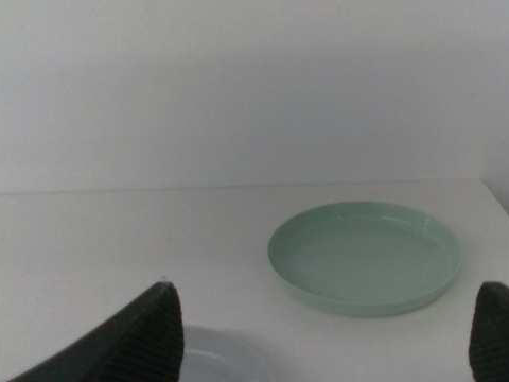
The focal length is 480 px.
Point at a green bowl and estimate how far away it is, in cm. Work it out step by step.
Location: (365, 255)
Edge pixels: (268, 255), (460, 263)
Size in pixels = √((460 - 268)² + (263 - 255)²) = 192 px
Real size ≈ 18.5 cm
Distance = focal length × real size / size in pixels = 480 × 18.5 / 192 = 46.2 cm
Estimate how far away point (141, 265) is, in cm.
48.0
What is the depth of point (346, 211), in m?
0.555
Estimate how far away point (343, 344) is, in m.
0.380
